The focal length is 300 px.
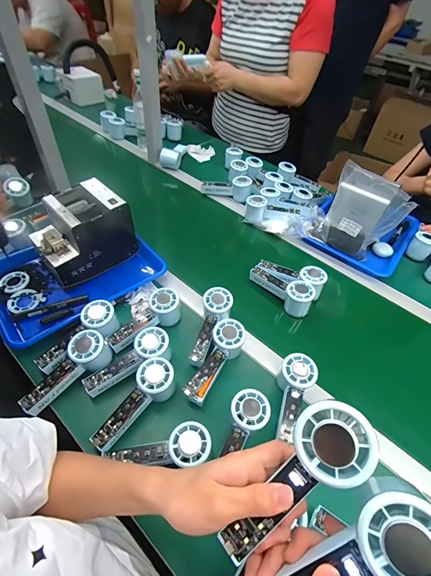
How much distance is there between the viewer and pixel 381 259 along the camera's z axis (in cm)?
78.2

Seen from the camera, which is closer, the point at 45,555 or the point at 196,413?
the point at 45,555

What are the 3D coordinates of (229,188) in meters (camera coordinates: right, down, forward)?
(0.044, -0.306, 0.919)

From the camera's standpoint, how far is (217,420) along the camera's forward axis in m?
0.50

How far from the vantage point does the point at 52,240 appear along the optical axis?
585 millimetres

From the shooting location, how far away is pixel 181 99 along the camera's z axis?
1652 mm

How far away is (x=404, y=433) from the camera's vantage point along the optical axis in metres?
0.91

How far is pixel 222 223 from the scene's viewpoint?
151.7 cm

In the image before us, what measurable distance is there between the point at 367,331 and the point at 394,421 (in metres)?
0.28

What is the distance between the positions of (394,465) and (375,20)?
69.52 inches

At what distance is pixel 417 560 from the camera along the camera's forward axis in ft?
0.61

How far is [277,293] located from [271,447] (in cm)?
41.7

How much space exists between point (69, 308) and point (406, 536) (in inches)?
23.17

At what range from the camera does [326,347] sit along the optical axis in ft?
3.37

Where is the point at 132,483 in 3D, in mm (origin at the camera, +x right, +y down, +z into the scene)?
(-77, 180, 275)

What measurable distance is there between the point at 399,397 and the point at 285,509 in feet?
2.95

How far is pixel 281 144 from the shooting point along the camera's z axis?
4.128 ft

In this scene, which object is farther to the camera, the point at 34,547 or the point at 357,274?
the point at 357,274

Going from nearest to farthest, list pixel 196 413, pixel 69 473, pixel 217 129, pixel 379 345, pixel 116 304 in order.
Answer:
1. pixel 69 473
2. pixel 196 413
3. pixel 116 304
4. pixel 379 345
5. pixel 217 129

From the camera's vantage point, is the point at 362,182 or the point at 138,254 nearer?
the point at 138,254

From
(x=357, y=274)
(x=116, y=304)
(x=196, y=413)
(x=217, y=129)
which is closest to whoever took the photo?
(x=196, y=413)

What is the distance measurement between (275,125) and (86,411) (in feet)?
3.86

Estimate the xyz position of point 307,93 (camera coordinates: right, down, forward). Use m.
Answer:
(0.317, -0.674, 1.034)
